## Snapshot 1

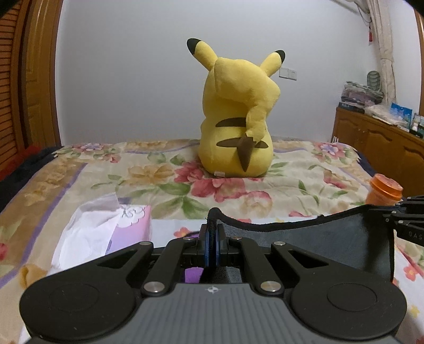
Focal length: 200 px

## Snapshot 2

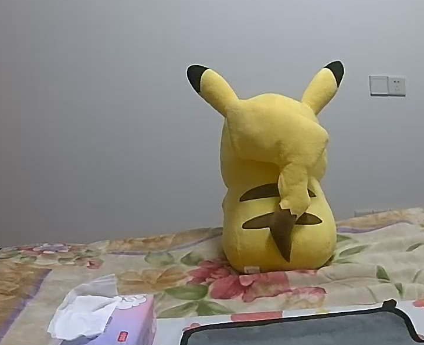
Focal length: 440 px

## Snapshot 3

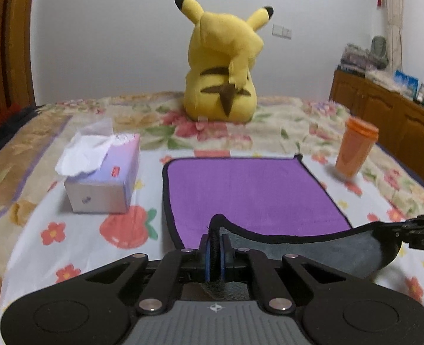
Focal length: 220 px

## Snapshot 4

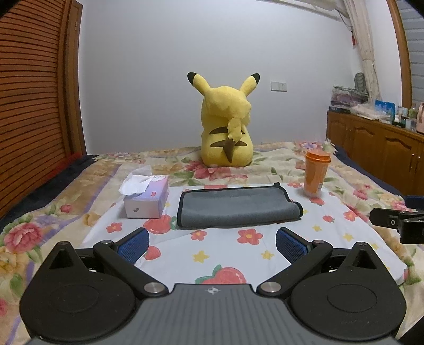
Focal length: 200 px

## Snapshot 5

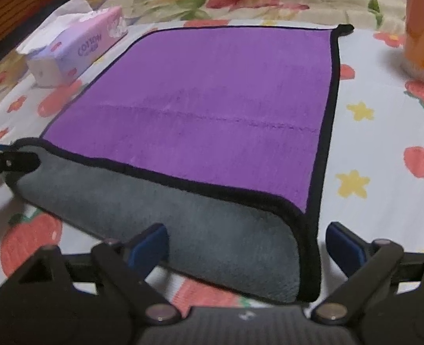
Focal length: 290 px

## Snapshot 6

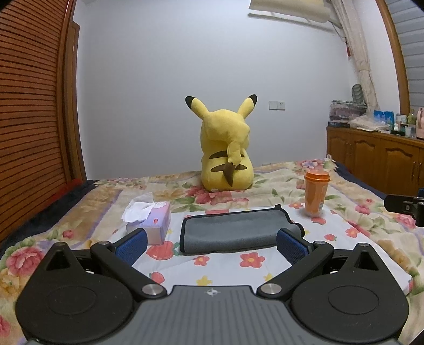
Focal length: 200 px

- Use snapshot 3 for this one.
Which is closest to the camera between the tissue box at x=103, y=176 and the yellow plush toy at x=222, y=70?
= tissue box
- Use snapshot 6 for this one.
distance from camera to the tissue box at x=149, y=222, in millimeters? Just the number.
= 468
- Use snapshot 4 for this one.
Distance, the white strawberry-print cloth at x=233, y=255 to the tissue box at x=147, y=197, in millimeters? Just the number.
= 242
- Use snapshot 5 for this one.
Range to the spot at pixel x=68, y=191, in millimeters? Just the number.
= 210
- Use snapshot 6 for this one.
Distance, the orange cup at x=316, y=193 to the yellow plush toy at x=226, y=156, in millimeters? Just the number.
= 425
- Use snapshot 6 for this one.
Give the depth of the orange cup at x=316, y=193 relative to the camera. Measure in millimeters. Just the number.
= 538
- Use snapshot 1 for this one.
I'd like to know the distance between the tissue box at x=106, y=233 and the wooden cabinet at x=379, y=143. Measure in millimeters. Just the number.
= 1713
